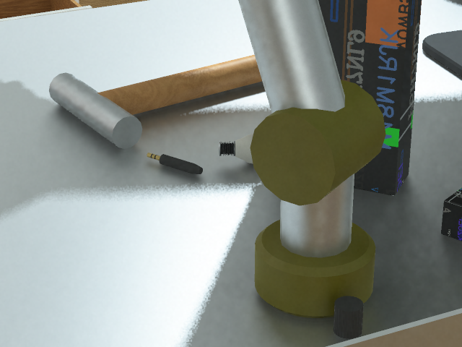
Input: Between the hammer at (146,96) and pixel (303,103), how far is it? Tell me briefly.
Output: Best guess: 32.1cm.
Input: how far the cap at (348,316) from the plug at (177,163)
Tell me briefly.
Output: I get 24.3cm.
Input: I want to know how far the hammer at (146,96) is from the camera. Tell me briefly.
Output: It's about 94.1cm away.
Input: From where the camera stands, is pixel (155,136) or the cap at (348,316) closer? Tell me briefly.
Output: The cap at (348,316) is nearer the lens.
